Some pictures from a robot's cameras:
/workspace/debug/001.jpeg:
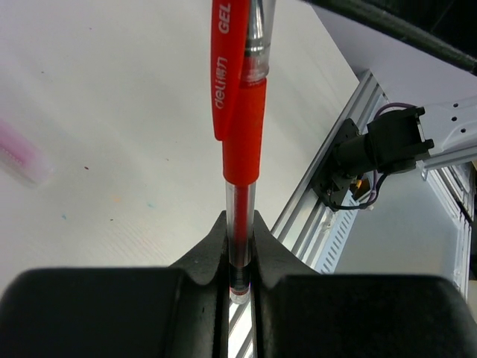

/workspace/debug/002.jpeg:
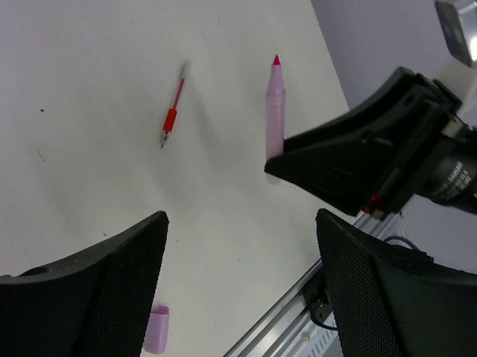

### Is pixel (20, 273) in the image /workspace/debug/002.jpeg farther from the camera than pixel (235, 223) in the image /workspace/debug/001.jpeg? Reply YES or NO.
YES.

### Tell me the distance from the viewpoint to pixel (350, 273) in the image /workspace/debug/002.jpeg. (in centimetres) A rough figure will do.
10 centimeters.

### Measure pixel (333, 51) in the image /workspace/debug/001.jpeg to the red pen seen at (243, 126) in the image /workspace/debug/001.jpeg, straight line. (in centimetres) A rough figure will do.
63 centimeters.

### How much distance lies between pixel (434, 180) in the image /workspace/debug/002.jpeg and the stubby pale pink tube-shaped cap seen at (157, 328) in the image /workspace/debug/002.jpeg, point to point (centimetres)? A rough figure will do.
29 centimeters.

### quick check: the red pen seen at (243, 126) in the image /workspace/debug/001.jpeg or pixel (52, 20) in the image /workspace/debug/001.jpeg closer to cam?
The red pen seen at (243, 126) in the image /workspace/debug/001.jpeg.

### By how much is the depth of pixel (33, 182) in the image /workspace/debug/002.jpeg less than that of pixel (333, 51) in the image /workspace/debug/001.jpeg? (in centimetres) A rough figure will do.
34 centimeters.

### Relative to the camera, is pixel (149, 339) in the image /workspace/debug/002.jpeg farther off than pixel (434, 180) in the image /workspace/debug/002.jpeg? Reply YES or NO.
YES.

